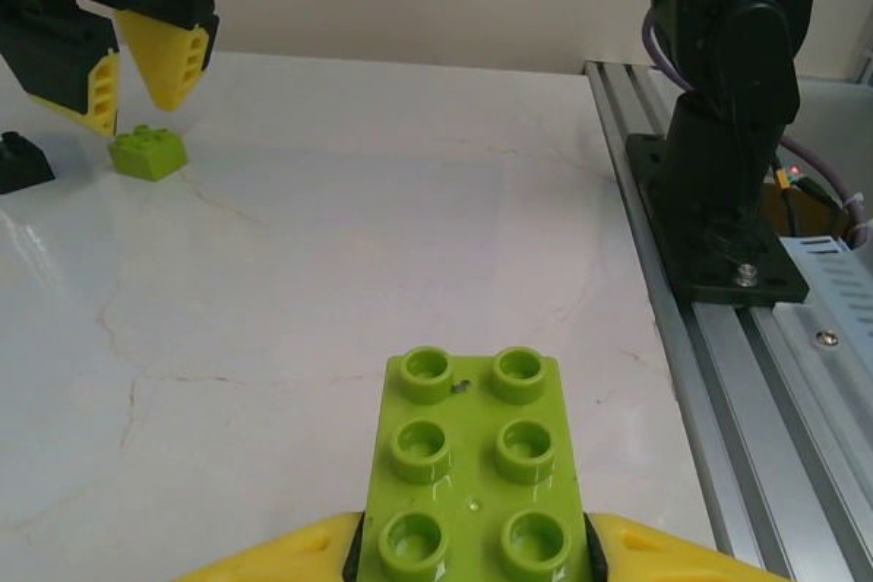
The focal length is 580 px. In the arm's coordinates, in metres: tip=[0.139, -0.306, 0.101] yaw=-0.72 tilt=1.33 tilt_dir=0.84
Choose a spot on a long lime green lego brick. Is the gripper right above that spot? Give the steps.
Long lime green lego brick: at (471, 496)
Spot straight below the gripper: (478, 548)
Gap right in the image: about -0.001 m
Gap up in the image: about 0.000 m
Image right, in the arm's axes = (cos(yaw), sin(yaw)) = (cos(-0.72), sin(-0.72)) = (0.752, -0.659)
Image up, in the arm's axes = (-sin(yaw), cos(yaw)) = (0.659, 0.752)
Move = gap right * image right + gap up * image up = -0.001 * (0.752, -0.659) + 0.000 * (0.659, 0.752) = (-0.001, 0.001) m
New position = tip + move = (0.139, -0.306) + (-0.001, 0.001) = (0.138, -0.305) m
Distance to move = sqrt((-0.001)^2 + 0.001^2) = 0.001 m
Lined up (within 0.02 m)? 0.001 < 0.02, so yes
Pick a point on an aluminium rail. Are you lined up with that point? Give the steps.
Aluminium rail: at (819, 363)
Spot straight below the gripper: (478, 548)
Gap right in the image: about 0.166 m
Gap up in the image: about 0.149 m
Image right, in the arm's axes = (cos(yaw), sin(yaw)) = (cos(-0.72), sin(-0.72)) = (0.752, -0.659)
Image up, in the arm's axes = (-sin(yaw), cos(yaw)) = (0.659, 0.752)
Move = gap right * image right + gap up * image up = 0.166 * (0.752, -0.659) + 0.149 * (0.659, 0.752) = (0.223, 0.003) m
New position = tip + move = (0.139, -0.306) + (0.223, 0.003) = (0.362, -0.303) m
Distance to move = sqrt(0.223^2 + 0.003^2) = 0.223 m
Lined up (within 0.02 m)? 0.223 >= 0.02, so no
